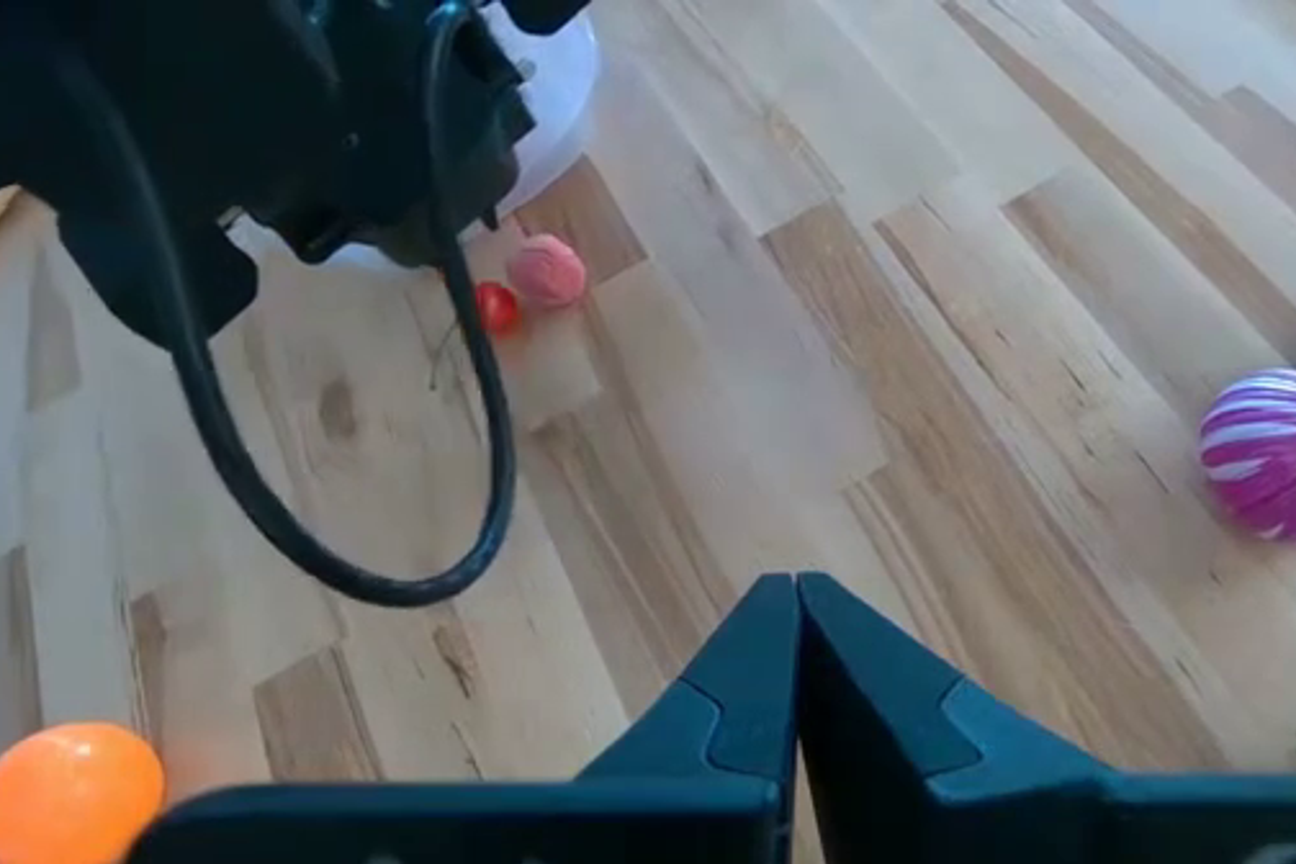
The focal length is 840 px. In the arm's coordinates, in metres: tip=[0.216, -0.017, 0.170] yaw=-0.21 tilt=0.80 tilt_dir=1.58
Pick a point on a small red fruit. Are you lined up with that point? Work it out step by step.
Small red fruit: pixel (505, 312)
Spot straight below the gripper: (870, 750)
Offset right in the image ~ -0.147 m
Offset up in the image ~ 0.185 m
Image right, in the arm's axes = (cos(yaw), sin(yaw)) = (cos(-0.21), sin(-0.21)) = (0.978, -0.208)
Image up, in the arm's axes = (-sin(yaw), cos(yaw)) = (0.208, 0.978)
Move = offset right * image right + offset up * image up = -0.147 * (0.978, -0.208) + 0.185 * (0.208, 0.978) = (-0.105, 0.212) m
Target = tip + move = (0.216, -0.017) + (-0.105, 0.212) = (0.111, 0.195) m
Length of the move = sqrt((-0.105)**2 + 0.212**2) = 0.237 m
Lined up (within 0.02 m)? 0.237 >= 0.02, so no
